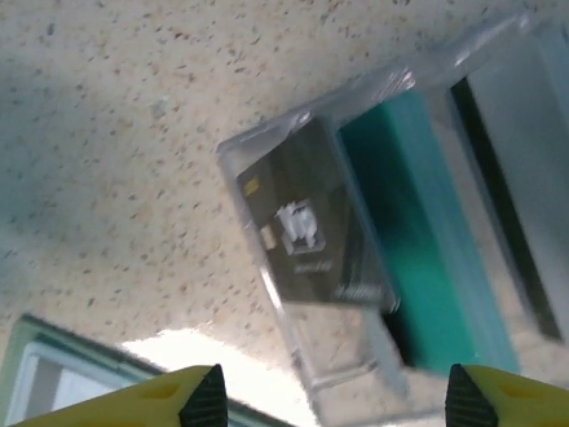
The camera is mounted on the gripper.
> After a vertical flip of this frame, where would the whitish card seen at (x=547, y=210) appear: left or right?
Right
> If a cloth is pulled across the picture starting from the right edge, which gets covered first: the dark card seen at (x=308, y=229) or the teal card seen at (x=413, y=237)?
The teal card
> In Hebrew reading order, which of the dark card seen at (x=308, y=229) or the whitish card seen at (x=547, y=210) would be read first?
The whitish card
